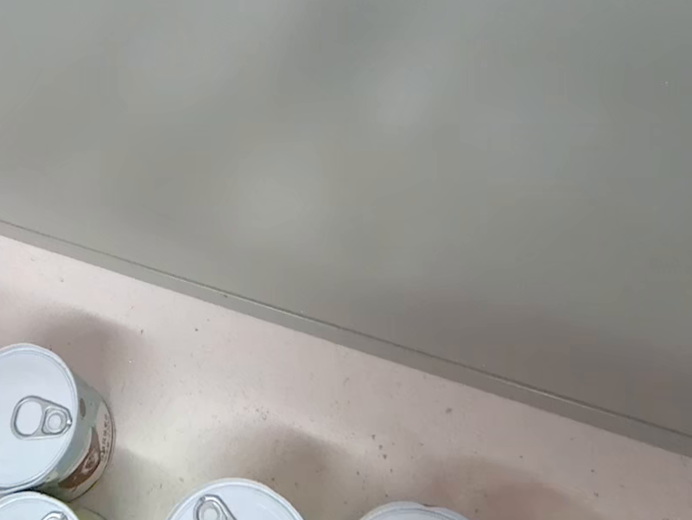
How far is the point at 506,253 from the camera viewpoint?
0.796ft

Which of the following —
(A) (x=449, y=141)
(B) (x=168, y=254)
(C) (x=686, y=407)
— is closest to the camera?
(A) (x=449, y=141)

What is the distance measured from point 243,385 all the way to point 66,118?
0.179 metres

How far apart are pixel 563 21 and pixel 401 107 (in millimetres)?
47

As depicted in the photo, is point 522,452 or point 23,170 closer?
point 23,170

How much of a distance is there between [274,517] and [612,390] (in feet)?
0.551

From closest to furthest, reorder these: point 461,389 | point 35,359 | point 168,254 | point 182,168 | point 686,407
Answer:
point 182,168, point 35,359, point 686,407, point 168,254, point 461,389

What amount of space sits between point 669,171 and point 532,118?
38 mm

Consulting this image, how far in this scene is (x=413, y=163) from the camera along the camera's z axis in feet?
0.694

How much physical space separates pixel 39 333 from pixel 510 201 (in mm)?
292

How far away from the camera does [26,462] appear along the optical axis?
0.257m

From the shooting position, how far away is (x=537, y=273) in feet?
0.816

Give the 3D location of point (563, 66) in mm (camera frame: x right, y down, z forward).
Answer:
(49, -43, 168)

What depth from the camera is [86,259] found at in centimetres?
37.0

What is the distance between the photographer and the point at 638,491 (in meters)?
0.337

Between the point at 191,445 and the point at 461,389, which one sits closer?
the point at 191,445

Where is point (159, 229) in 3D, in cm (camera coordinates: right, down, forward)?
(-10.2, -1.6, 30.4)

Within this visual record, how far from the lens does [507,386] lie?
0.343 meters

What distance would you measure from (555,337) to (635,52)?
14.9 cm

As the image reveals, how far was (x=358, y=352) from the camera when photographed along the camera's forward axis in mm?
360

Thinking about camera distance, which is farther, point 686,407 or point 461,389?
point 461,389

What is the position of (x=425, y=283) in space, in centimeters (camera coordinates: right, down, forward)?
(3.1, 1.1, 27.8)

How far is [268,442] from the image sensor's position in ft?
1.085
